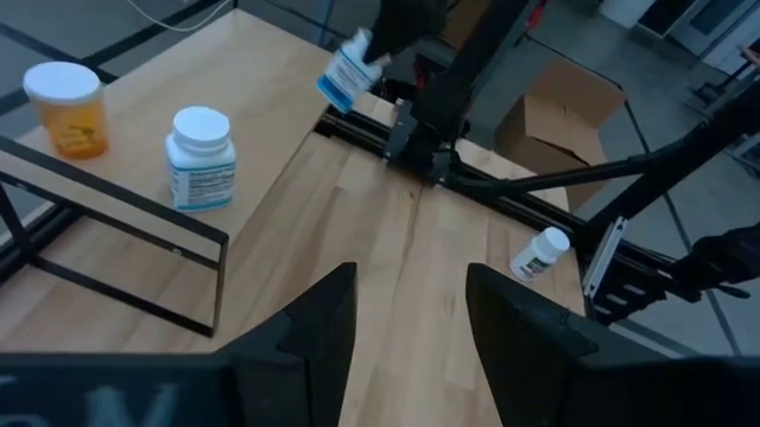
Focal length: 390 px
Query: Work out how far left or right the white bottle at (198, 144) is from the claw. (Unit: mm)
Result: Approximately 145 millimetres to the left.
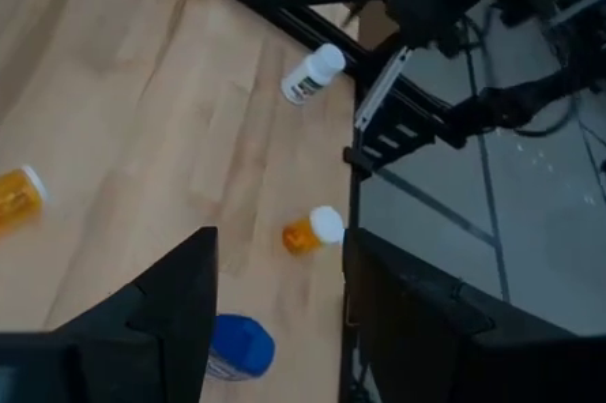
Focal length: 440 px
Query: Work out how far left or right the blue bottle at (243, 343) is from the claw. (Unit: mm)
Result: Approximately 12 millimetres to the left.
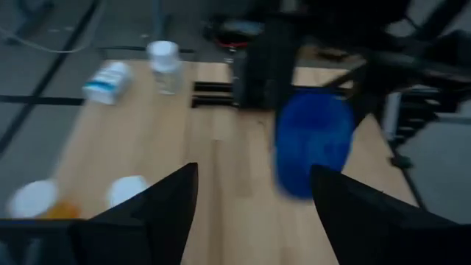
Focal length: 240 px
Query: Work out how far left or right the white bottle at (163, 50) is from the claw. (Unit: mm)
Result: Approximately 144 millimetres to the left.
